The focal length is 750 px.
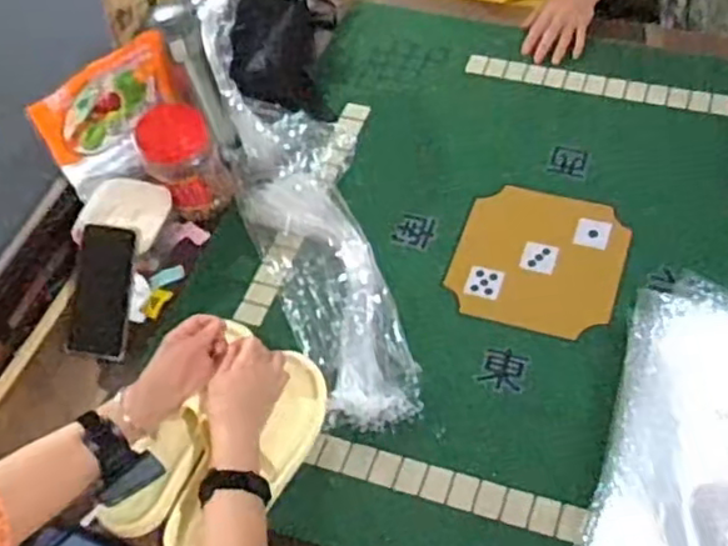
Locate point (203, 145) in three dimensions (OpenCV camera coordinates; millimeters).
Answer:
(-195, -154, 975)

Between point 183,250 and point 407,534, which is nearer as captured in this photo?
point 407,534

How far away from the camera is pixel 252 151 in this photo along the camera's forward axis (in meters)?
1.05

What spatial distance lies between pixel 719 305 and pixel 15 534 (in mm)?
748

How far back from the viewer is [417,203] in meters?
1.00

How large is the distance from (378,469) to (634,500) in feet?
0.90

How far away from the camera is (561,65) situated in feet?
3.59

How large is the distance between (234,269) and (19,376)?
28.2 centimetres

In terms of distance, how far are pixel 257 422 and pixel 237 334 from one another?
0.16m

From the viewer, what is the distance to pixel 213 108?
103.4cm

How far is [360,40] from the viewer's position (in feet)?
3.87

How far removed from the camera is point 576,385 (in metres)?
0.82

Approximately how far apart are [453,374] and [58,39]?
794mm

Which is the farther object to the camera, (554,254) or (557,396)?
(554,254)

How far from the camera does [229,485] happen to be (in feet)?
2.35

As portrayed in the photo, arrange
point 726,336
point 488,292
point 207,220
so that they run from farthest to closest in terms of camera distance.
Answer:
point 207,220
point 488,292
point 726,336

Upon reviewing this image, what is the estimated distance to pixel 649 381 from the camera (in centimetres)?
74.7

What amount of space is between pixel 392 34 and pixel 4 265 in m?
0.64

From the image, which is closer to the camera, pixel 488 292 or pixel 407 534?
pixel 407 534

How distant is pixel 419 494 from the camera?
78.4 cm

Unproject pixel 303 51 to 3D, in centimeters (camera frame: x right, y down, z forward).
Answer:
(-8.4, -32.1, 115.7)

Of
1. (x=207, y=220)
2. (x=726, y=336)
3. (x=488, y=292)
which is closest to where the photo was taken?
(x=726, y=336)

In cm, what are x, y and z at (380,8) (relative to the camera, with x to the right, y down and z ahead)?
(3.1, -40.5, 120.8)
